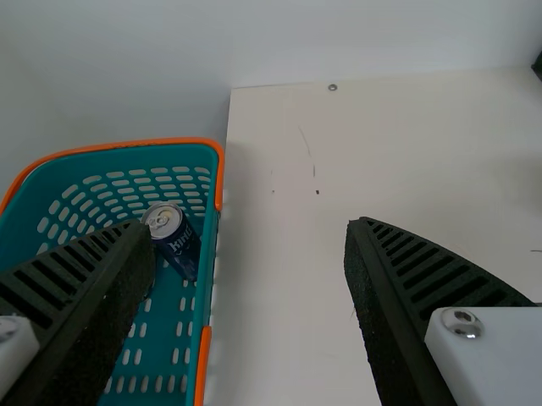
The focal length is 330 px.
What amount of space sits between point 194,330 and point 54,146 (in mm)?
467

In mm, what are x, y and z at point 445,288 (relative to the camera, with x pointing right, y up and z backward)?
(43, -22, -81)

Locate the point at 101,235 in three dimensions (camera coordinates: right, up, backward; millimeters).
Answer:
(-54, -12, -105)

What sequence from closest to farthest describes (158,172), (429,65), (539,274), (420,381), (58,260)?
(420,381), (58,260), (539,274), (158,172), (429,65)

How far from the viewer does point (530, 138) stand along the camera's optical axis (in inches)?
17.53

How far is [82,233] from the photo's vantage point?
19.63 inches

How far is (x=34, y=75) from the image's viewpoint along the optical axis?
0.529 meters

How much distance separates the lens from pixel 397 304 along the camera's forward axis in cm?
8.0

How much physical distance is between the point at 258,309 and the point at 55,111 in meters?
0.504

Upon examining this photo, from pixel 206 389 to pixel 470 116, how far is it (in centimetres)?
49.3

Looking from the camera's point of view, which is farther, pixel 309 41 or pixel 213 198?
pixel 309 41

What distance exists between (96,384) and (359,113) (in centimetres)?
48.8

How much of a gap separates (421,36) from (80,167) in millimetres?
534

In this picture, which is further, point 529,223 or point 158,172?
point 158,172

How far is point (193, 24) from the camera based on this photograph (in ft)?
1.545

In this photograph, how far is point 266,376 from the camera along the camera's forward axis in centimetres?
32.0

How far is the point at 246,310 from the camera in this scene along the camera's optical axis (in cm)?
35.7

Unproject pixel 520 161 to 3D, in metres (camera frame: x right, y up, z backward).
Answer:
(0.326, 0.048, -0.428)

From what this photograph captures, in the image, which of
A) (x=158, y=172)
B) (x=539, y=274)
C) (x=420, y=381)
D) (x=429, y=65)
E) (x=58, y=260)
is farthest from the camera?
(x=429, y=65)

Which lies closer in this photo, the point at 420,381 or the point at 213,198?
the point at 420,381

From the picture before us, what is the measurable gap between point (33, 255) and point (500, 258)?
0.557 meters

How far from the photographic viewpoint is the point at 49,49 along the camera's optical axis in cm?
49.9

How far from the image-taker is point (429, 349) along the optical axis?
68 millimetres
